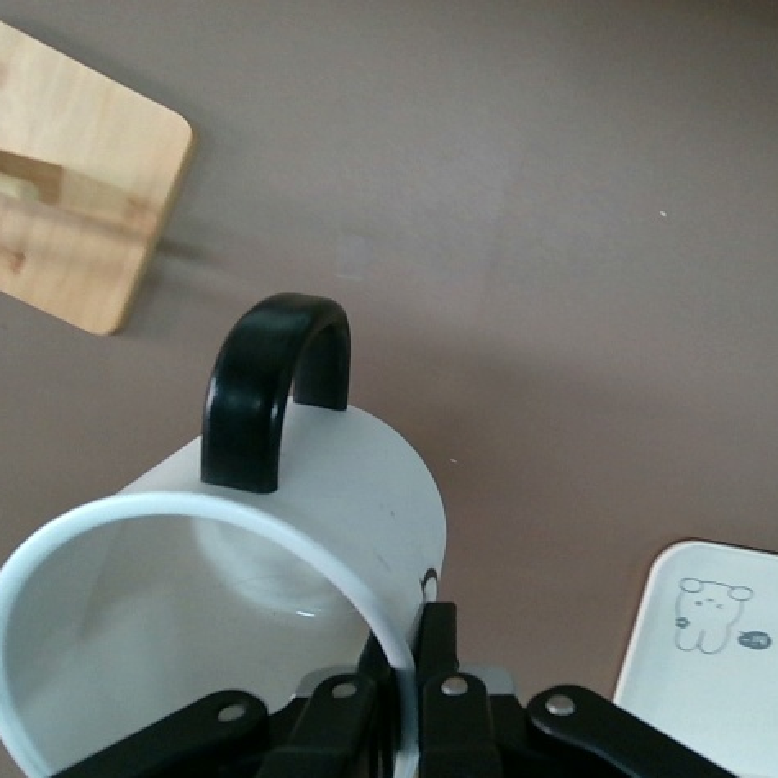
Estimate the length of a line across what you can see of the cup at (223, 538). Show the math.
Real size ≈ 9.5 cm
Opposite edges: (30, 538), (443, 538)
Size in pixels = 443 - 30 = 413 px
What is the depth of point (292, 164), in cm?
42.5
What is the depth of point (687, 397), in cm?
46.5
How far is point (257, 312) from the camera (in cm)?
13.0
